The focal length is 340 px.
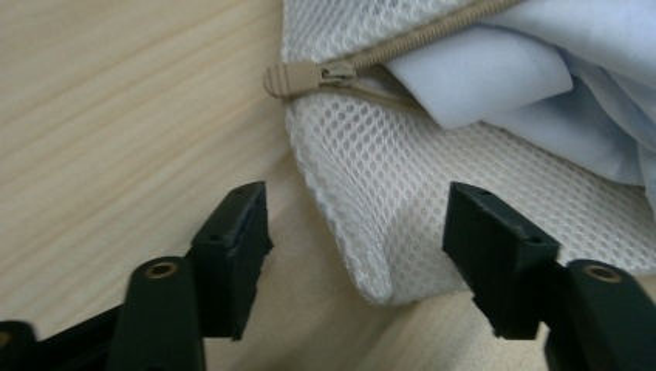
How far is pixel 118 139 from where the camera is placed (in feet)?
0.408

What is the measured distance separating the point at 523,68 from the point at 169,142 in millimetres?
128

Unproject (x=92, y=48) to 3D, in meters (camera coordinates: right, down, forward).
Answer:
(-0.100, -0.058, 0.141)

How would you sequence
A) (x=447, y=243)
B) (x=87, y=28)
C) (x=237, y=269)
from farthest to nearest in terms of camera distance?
(x=87, y=28) > (x=447, y=243) > (x=237, y=269)

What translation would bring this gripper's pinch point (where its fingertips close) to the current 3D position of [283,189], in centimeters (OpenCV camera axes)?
(-2.5, -0.6, 0.7)

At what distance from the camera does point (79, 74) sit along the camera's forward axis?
0.445 ft

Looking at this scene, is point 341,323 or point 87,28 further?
point 87,28

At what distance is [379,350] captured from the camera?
10.0 cm

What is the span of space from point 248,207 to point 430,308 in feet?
0.221

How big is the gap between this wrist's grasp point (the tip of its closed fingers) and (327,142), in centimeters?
2.4

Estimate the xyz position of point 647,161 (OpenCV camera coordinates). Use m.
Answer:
(0.110, -0.008, 0.115)

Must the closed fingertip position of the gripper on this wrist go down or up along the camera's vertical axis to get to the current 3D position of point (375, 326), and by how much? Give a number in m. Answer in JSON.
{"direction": "down", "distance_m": 0.036}

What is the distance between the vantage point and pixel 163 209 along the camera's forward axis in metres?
0.114

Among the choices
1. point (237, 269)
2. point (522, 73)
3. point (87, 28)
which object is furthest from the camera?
point (87, 28)

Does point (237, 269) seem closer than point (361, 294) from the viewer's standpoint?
Yes

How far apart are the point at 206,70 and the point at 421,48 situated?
0.285ft

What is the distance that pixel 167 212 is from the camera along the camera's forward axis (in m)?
0.114

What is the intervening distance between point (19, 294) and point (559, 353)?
0.141 meters

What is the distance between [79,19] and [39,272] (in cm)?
11.2

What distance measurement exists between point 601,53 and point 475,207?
0.227 feet

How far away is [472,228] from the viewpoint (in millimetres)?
81

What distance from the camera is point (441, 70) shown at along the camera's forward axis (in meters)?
0.114

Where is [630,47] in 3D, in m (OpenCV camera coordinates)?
(0.087, -0.040, 0.097)

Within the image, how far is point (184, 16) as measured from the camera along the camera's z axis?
0.152m

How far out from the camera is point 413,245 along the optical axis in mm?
97

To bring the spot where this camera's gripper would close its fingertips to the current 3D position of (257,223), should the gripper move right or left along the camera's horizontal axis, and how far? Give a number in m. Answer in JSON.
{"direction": "left", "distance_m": 0.027}

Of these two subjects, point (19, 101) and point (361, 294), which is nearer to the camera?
point (361, 294)
